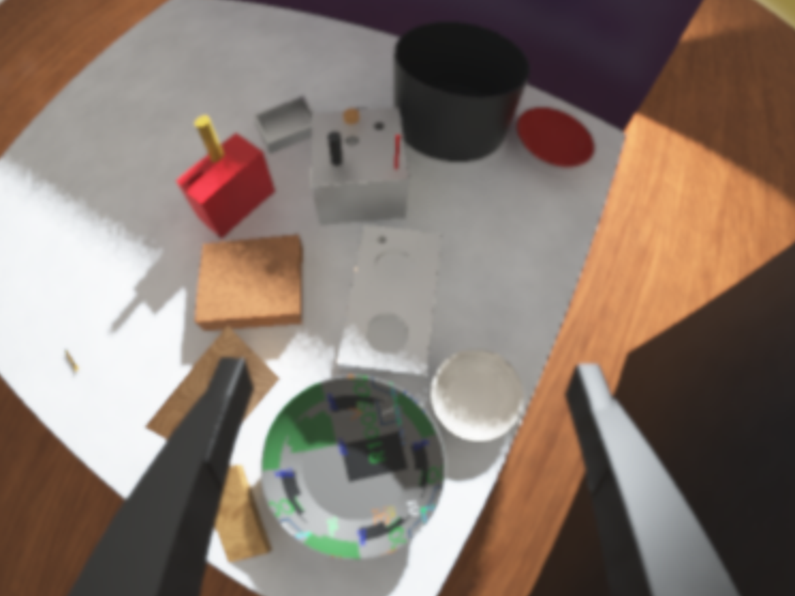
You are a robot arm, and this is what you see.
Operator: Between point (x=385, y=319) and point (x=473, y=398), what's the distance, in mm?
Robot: 116 millimeters
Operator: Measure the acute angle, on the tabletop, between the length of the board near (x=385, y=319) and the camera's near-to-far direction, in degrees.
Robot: 3 degrees
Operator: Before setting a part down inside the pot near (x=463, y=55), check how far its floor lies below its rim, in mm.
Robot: 102 millimeters
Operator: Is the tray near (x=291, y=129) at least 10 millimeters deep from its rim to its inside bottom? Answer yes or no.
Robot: yes
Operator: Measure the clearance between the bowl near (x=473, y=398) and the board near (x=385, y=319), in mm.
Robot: 9 millimeters
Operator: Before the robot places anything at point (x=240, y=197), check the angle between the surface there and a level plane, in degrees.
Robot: 90 degrees
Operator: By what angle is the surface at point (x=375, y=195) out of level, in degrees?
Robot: 90 degrees
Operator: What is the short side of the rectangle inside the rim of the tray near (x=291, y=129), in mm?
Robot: 56 millimeters
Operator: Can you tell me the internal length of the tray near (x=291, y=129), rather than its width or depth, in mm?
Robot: 65 millimeters
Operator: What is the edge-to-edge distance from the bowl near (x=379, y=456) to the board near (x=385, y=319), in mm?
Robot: 28 millimeters
